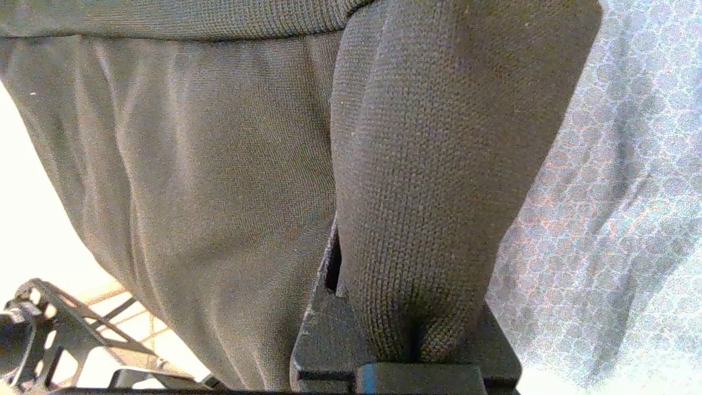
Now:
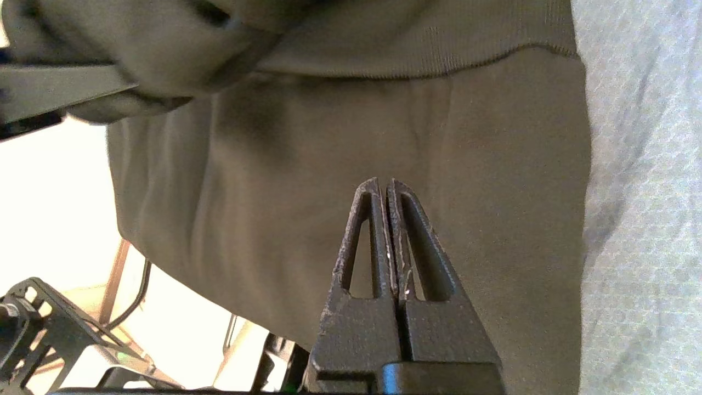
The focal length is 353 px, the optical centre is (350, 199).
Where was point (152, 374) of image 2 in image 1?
[162, 369]
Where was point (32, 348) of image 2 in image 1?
[46, 348]
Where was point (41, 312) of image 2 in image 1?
[48, 314]
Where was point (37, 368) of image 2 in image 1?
[56, 368]
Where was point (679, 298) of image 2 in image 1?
out of view
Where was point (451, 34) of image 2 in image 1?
out of view
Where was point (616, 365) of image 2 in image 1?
out of view
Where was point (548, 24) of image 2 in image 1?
out of view
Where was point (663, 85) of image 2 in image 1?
out of view
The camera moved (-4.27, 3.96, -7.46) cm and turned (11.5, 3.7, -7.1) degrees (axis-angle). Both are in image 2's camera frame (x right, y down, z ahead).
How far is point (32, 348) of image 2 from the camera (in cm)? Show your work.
In image 1: (46, 348)
Lens distortion: small
With the camera's turn undone = (46, 348) rotated by (-11.5, -3.7, 7.1) degrees = (-57, 405)
Parallax in x = -57 - 32 = -89 px
Pixels from centre = -57 - 350 = -407 px
Depth = (focal length * move right - pixels from centre * move ahead) / parallax = (353 * (-4.27) - (-407) * (-7.46)) / (-89) = (-1507.31 - 3036.22) / (-89) = -4543.53 / (-89) = 51.1 cm
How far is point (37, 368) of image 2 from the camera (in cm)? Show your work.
In image 1: (56, 368)
Lens distortion: small
With the camera's turn undone = (56, 368) rotated by (-11.5, -3.7, 7.1) degrees = (-53, 432)
Parallax in x = -53 - 37 = -90 px
Pixels from centre = -53 - 350 = -403 px
Depth = (focal length * move right - pixels from centre * move ahead) / parallax = (353 * (-4.27) - (-403) * (-7.46)) / (-90) = (-1507.31 - 3006.38) / (-90) = -4513.69 / (-90) = 50.2 cm
